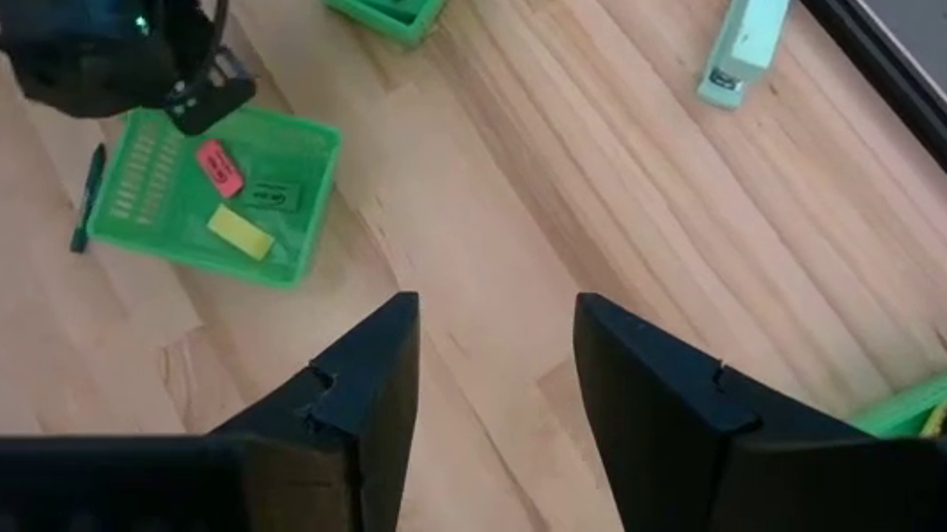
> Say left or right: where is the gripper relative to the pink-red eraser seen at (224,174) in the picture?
right
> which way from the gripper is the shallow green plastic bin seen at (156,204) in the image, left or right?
left
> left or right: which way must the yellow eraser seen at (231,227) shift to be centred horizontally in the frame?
right
